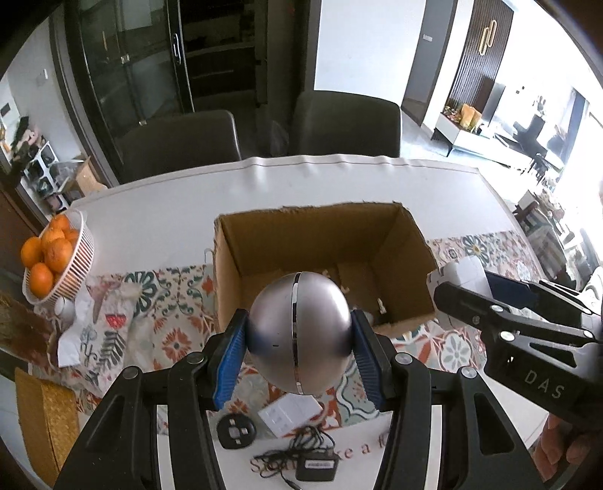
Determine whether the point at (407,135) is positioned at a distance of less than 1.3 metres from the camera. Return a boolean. False
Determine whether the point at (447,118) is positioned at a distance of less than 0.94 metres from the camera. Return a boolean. False
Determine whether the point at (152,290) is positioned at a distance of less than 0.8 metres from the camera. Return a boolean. True
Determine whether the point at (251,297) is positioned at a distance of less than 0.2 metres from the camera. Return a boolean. False
